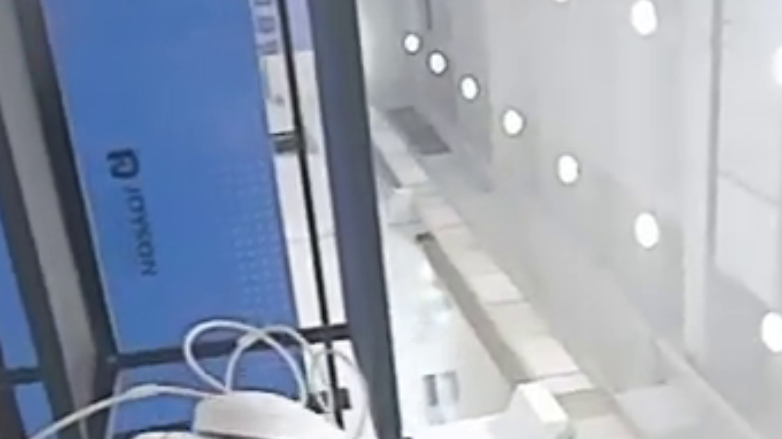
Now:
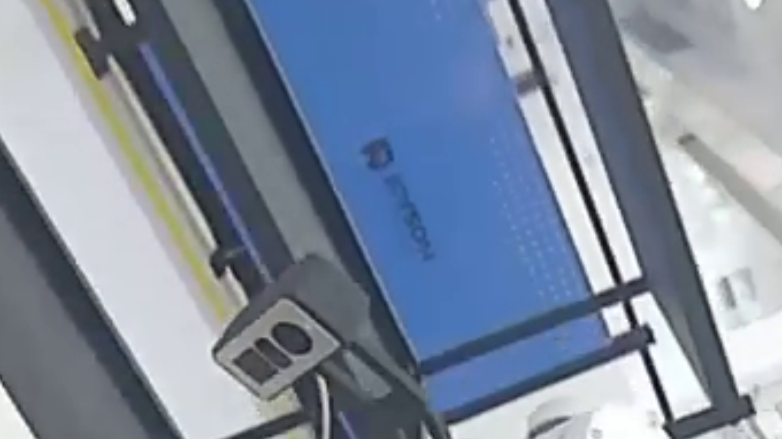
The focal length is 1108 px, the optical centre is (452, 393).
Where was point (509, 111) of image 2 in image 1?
[262, 163]
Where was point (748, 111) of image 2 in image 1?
[485, 226]
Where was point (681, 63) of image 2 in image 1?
[436, 166]
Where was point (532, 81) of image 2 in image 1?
[290, 143]
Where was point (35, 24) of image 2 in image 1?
out of view
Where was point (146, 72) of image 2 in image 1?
out of view
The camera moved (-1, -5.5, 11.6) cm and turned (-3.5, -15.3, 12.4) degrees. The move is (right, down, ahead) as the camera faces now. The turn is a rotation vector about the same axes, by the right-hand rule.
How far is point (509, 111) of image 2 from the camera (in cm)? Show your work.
Match in image 1: (262, 163)
Lens distortion: small
Corrected for the turn = (262, 163) rotated by (3.5, 15.3, -12.4) degrees = (505, 110)
Parallax in x = 505 - 509 = -4 px, too small to triangulate
Estimated depth ~ 296.8 cm
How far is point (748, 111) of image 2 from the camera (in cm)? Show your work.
Match in image 1: (485, 226)
Lens distortion: small
Corrected for the turn = (485, 226) rotated by (3.5, 15.3, -12.4) degrees = (743, 111)
Parallax in x = 743 - 748 = -5 px, too small to triangulate
Estimated depth ~ 715.5 cm
